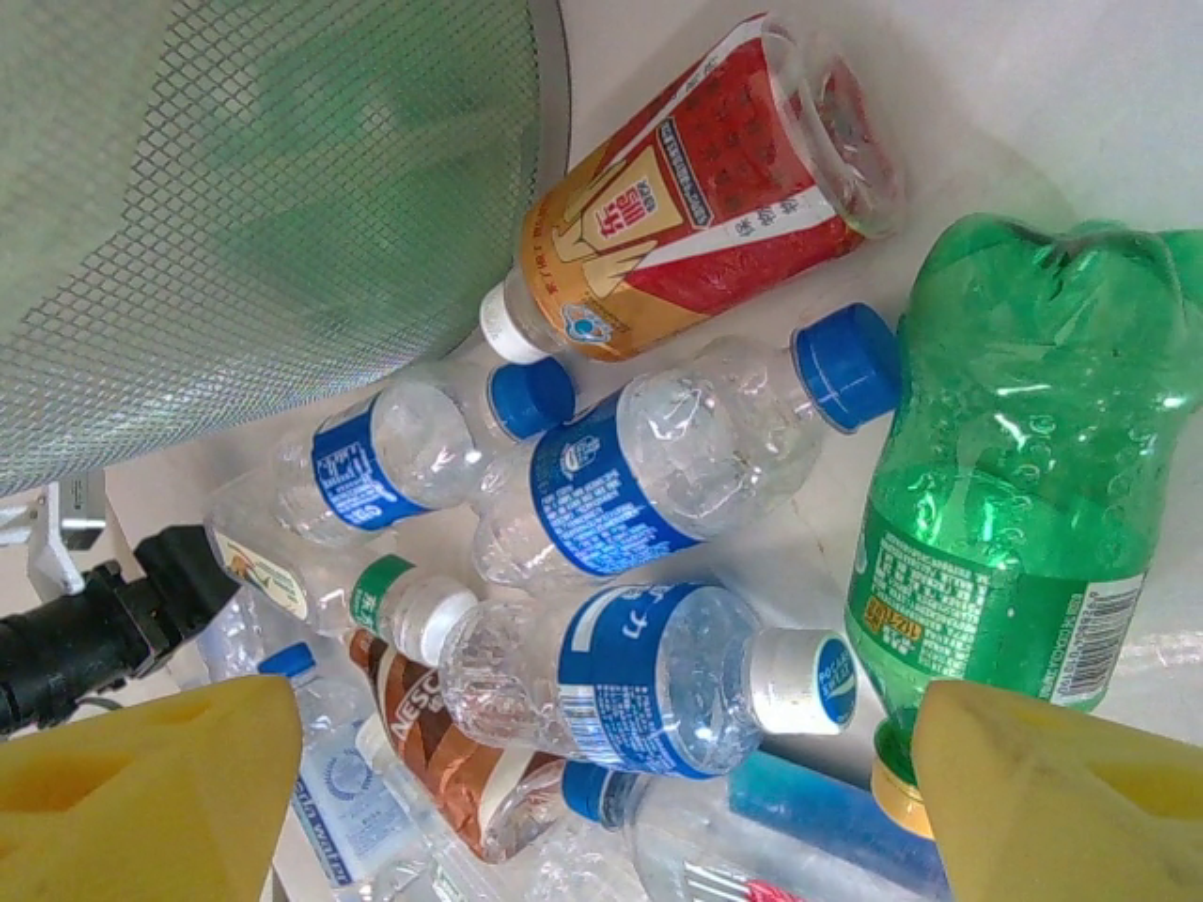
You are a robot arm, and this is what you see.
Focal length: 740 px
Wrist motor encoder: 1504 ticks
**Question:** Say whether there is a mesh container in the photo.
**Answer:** Yes, there is.

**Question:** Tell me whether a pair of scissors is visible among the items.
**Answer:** No, there isn't one.

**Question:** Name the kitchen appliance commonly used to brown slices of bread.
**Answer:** A toaster

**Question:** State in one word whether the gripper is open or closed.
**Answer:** Open

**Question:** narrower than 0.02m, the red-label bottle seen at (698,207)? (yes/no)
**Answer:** No.

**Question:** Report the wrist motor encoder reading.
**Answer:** 1504 ticks

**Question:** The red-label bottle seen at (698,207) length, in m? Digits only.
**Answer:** 0.104

